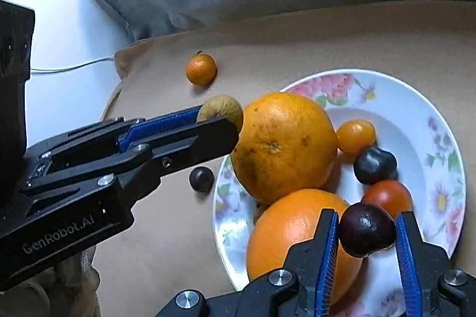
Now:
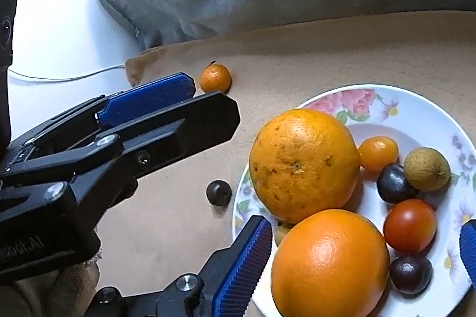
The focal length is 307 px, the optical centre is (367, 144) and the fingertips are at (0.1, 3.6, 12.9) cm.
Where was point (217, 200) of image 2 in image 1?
[200, 186]
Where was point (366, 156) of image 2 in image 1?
[343, 139]
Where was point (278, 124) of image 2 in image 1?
[257, 105]
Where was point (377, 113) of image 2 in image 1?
[355, 97]
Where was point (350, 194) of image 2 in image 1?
[327, 176]
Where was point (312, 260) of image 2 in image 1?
[285, 237]
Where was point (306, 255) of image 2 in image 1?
[280, 233]
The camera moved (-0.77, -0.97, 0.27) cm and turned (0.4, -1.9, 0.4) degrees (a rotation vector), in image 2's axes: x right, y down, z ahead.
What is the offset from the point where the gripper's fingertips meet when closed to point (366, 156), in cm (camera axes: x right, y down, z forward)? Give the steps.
Match in image 1: (343, 139)
Lens distortion: small
With the camera's turn undone = (343, 139) rotated by (-0.4, 1.9, -0.4) degrees = (353, 141)
Shift in y = 141 - 156 = -15 px
Pixels from centre = 141 - 144 = -3 px
Depth = (focal length * move down - pixels from centre * move ahead) / shift = (307 * (-0.97) - (-3) * 0.27) / (-15) = (-297.79 - (-0.81)) / (-15) = -296.98 / (-15) = 19.8 cm
Right of the camera = (x - centre x) * depth / focal length = (366 - 367) * 19.8 / 307 = -0.1 cm
Down from the camera = (y - centre y) * depth / focal length = (156 - 144) * 19.8 / 307 = 0.8 cm
Offset = (right, down, depth) - fingertips = (-0.1, 0.8, 19.8) - (0.1, 3.6, 12.9) = (-0.2, -2.8, 6.9) cm
Between the fingers? no
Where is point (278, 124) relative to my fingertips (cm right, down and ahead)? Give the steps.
Match in image 1: (257, 105)
Lens distortion: small
With the camera's turn undone = (257, 105) rotated by (-0.4, 1.9, -0.4) degrees = (268, 108)
Shift in y = 108 - 124 = -16 px
Pixels from centre = 108 - 144 = -36 px
Depth = (focal length * move down - pixels from centre * move ahead) / shift = (307 * (-0.97) - (-36) * 0.27) / (-16) = (-297.79 - (-9.72)) / (-16) = -288.07 / (-16) = 18.0 cm
Right of the camera = (x - centre x) * depth / focal length = (278 - 367) * 18.0 / 307 = -5.2 cm
Down from the camera = (y - centre y) * depth / focal length = (124 - 144) * 18.0 / 307 = -1.2 cm
Offset = (right, down, depth) - fingertips = (-5.2, -1.2, 18.0) - (0.1, 3.6, 12.9) = (-5.3, -4.8, 5.1) cm
Between the fingers? no
